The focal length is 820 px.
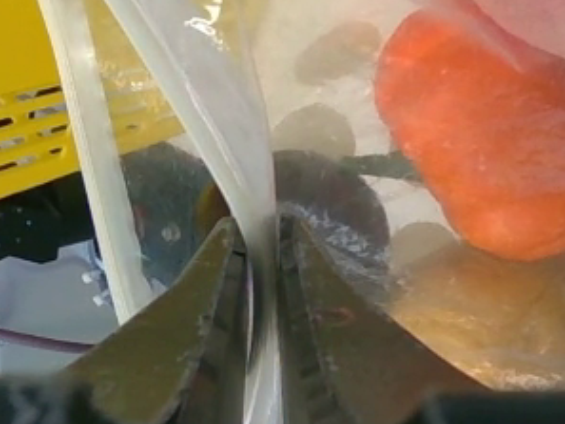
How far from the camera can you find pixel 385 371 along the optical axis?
8.1 cm

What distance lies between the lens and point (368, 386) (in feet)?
0.25

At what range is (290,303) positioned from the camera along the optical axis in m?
0.11

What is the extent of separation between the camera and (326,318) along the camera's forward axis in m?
0.10

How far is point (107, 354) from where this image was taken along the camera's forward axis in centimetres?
8.7

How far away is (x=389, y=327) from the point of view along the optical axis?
95 mm

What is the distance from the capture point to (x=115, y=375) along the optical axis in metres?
0.08

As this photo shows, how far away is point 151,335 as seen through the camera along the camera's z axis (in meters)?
0.09

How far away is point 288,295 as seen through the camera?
11.3 centimetres
